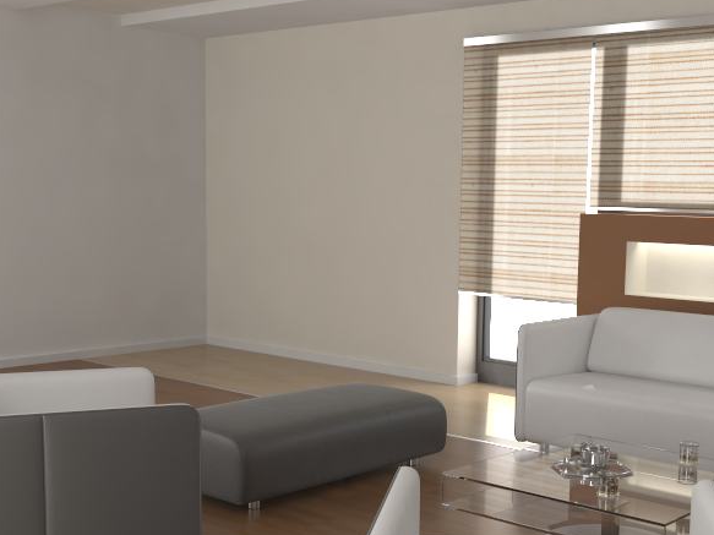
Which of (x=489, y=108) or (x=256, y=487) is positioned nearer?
(x=256, y=487)

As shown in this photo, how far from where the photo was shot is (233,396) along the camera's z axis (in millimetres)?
6928

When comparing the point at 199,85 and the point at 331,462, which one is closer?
the point at 331,462

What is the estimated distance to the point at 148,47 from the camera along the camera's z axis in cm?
869

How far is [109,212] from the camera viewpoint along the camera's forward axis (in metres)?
8.51

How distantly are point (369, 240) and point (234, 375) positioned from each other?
53.7 inches

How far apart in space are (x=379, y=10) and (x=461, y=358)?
2.41m

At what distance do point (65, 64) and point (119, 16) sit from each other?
612 millimetres

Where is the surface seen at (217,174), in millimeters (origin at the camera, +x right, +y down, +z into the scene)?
(-1138, -757, 9053)

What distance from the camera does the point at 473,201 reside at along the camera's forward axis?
7.20 metres

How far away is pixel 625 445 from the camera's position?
4.37 metres

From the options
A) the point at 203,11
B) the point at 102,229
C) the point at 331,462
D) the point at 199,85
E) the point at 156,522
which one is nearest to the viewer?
the point at 156,522

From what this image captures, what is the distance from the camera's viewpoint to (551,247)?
678 centimetres

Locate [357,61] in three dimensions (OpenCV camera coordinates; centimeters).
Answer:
(1, -147, 790)

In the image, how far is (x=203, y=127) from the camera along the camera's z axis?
9.11m

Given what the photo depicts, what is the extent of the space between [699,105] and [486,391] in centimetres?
231

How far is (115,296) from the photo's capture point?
28.2ft

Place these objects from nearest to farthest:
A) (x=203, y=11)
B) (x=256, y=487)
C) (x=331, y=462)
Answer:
(x=256, y=487)
(x=331, y=462)
(x=203, y=11)

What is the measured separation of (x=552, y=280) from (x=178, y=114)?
365 centimetres

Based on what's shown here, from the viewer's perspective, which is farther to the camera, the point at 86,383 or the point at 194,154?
the point at 194,154

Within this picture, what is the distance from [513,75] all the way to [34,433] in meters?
4.56

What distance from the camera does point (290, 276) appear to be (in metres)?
8.49

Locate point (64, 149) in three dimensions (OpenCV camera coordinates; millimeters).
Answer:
(-2144, -857, 8204)
